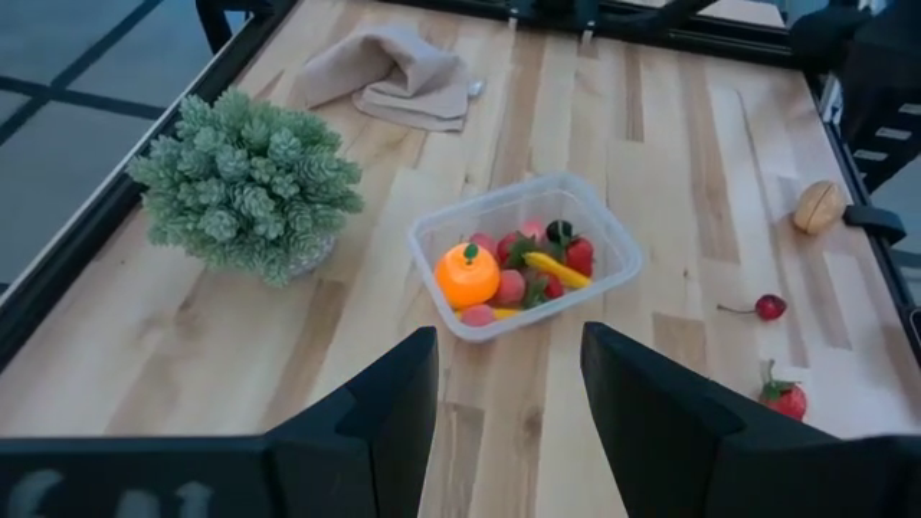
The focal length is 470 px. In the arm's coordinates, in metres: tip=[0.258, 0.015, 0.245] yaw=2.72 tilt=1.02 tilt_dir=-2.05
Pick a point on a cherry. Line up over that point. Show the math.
Cherry: pixel (769, 310)
Spot straight below the gripper: below the image
Error right in the image ≈ 0.277 m
Error up in the image ≈ 0.168 m
Image right, in the arm's axes = (cos(yaw), sin(yaw)) = (cos(2.72), sin(2.72)) = (-0.912, 0.409)
Image up, in the arm's axes = (-sin(yaw), cos(yaw)) = (-0.409, -0.912)
Move = error right · image right + error up · image up = 0.277 · (-0.912, 0.409) + 0.168 · (-0.409, -0.912) = (-0.321, -0.040) m
Goal = tip + move = (0.258, 0.015) + (-0.321, -0.040) = (-0.063, -0.025) m
Distance to move = √((-0.321)² + (-0.040)²) = 0.323 m
Lined up to begin with (within 0.02 m)? 0.323 ≥ 0.02, so no
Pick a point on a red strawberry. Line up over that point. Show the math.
Red strawberry: pixel (782, 397)
Spot straight below the gripper: below the image
Error right in the image ≈ 0.248 m
Error up in the image ≈ 0.084 m
Image right, in the arm's axes = (cos(yaw), sin(yaw)) = (cos(2.72), sin(2.72)) = (-0.912, 0.409)
Image up, in the arm's axes = (-sin(yaw), cos(yaw)) = (-0.409, -0.912)
Move = error right · image right + error up · image up = 0.248 · (-0.912, 0.409) + 0.084 · (-0.409, -0.912) = (-0.261, 0.025) m
Goal = tip + move = (0.258, 0.015) + (-0.261, 0.025) = (-0.003, 0.040) m
Distance to move = √((-0.261)² + 0.025²) = 0.262 m
Lined up to begin with (within 0.02 m)? 0.262 ≥ 0.02, so no
